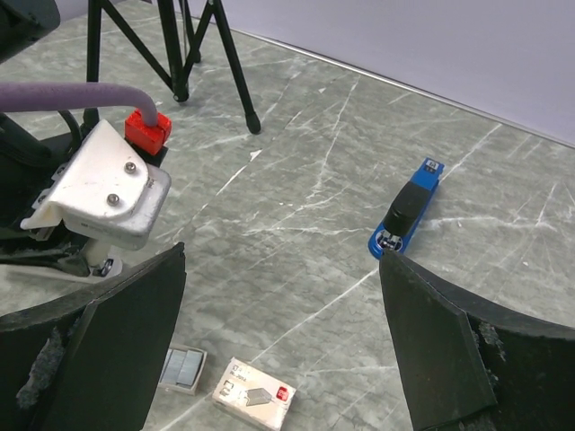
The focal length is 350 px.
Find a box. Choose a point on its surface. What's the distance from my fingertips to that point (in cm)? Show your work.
Where the fingertips would meet: pixel (281, 257), depth ≈ 14.9 cm
Box: pixel (246, 392), depth ≈ 25.5 cm
Forward = object depth − fingertip depth = 25.5 − 14.9 = 10.6 cm
Right of the fingertips ≈ -2.9 cm
Down from the fingertips ≈ 11.2 cm
Distance = √(forward² + right² + down²) = √(10.6² + (-2.9)² + 11.2²) = 15.7 cm
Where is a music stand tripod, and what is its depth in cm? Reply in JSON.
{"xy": [176, 80], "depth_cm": 47.7}
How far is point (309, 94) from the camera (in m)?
0.56
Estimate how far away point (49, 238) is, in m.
0.21
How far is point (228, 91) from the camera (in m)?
0.55
